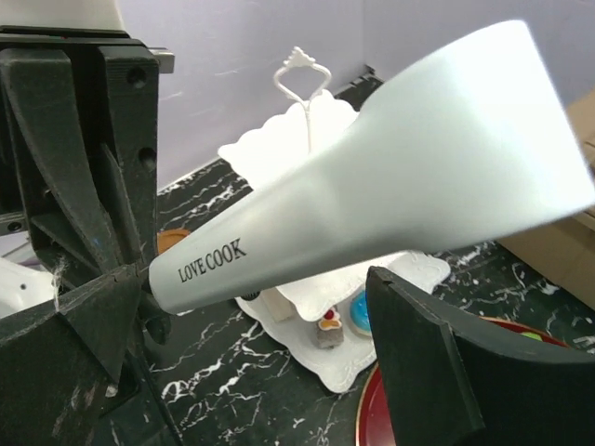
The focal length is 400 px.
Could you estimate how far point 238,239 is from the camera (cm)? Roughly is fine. 9 centimeters
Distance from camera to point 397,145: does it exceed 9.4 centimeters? no
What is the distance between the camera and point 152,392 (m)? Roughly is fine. 0.53 meters
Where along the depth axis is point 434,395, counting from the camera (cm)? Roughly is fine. 9 centimeters
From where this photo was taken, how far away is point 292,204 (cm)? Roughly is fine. 8 centimeters
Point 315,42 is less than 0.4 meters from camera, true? no
